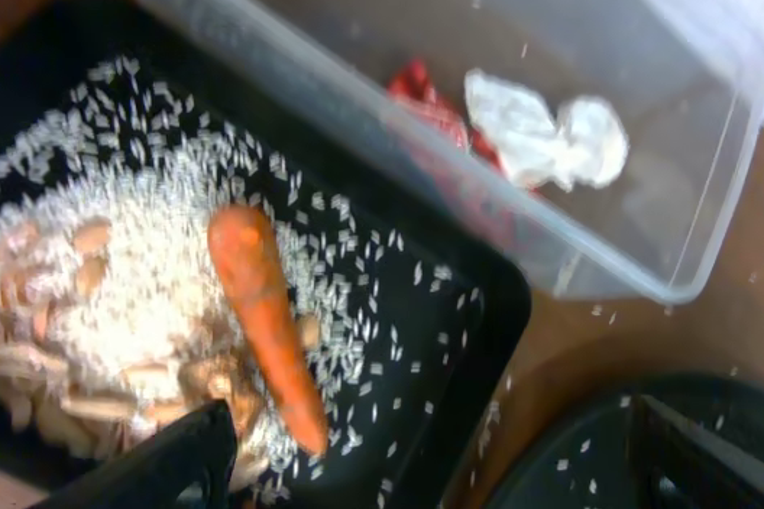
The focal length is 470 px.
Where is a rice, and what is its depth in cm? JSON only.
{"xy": [129, 271], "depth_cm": 22.6}
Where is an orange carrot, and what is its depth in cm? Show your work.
Location: (264, 321)
Opposite edges: (231, 205), (300, 446)
Apparent span = sqrt((300 - 231)^2 + (446 - 205)^2) = 251 px
Physical span ≈ 12.1 cm
Depth = focal length * physical span / apparent span = 470 * 12.1 / 251 = 22.7 cm
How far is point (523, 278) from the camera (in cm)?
25.3
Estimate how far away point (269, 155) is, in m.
0.264
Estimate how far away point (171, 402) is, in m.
0.214
